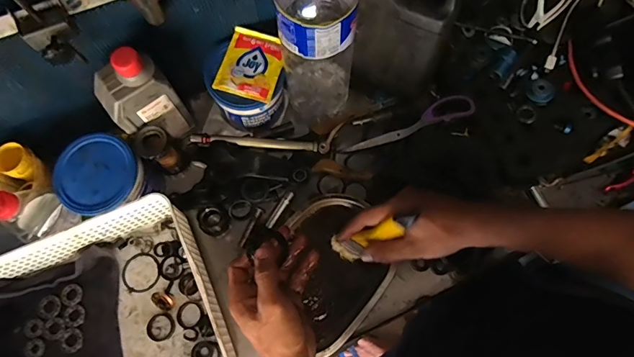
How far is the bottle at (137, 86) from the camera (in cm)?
52.3
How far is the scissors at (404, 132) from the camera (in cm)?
58.4
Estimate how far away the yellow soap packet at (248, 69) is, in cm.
54.6
